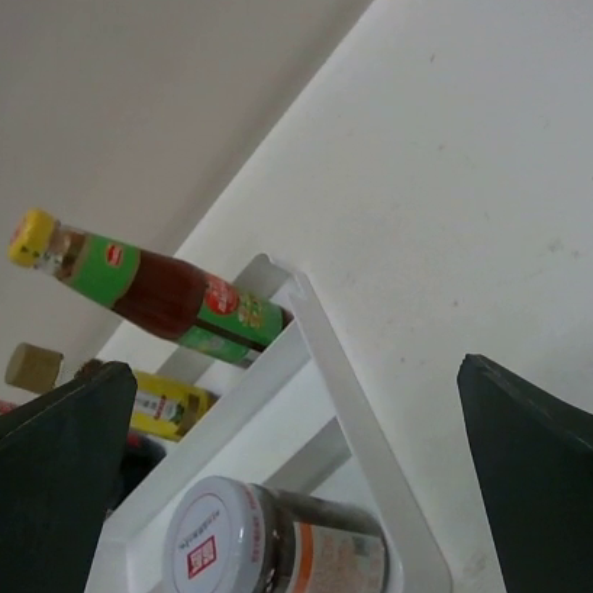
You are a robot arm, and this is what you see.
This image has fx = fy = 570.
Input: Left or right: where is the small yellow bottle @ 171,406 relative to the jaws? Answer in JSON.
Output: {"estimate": "left"}
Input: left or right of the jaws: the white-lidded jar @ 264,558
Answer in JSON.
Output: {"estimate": "left"}
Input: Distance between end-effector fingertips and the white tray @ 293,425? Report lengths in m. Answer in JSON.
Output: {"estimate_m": 0.239}
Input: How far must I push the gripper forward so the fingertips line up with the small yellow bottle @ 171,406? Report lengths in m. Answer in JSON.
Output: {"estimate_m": 0.122}
